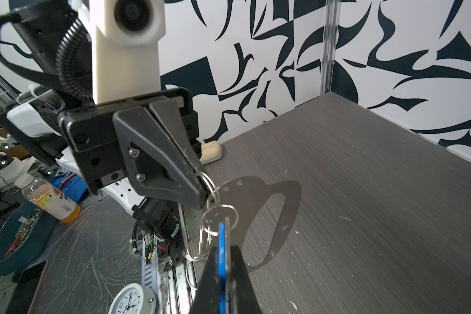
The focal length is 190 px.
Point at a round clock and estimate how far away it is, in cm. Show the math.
Position in the image: (134, 300)
Edges: (114, 298), (155, 298)
Size in the image = 155 - 114 = 41 px
True size: about 8.9 cm
Distance from the camera = focal length * true size / size in the image = 190 * 8.9 / 41 = 41.2 cm
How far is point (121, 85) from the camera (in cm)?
13.6
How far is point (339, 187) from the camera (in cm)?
49.5
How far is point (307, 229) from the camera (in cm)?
44.5
